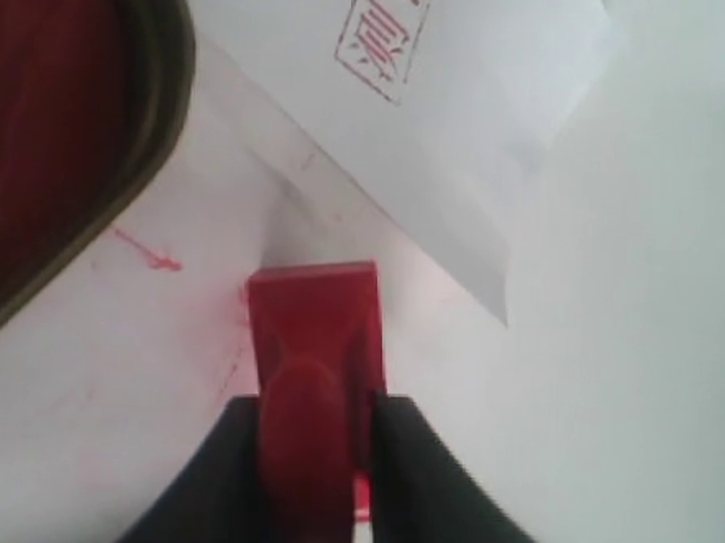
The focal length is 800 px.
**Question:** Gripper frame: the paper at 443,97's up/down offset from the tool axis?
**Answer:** up: 3.8 cm

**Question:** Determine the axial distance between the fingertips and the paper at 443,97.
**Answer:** 7.7 cm

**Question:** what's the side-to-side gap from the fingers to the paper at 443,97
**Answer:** right: 2.8 cm

